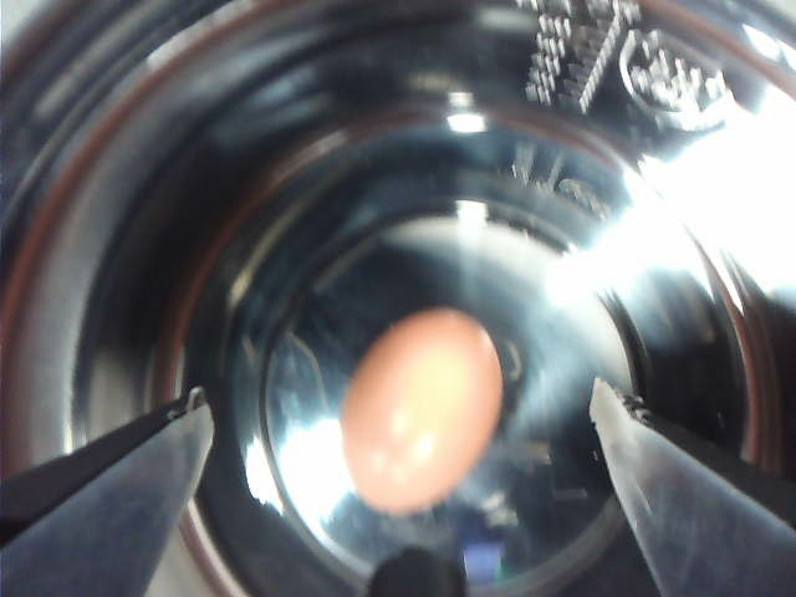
Robot, how far are your fingertips from the brown egg?
1: 1cm
2: 2cm
Answer:
1
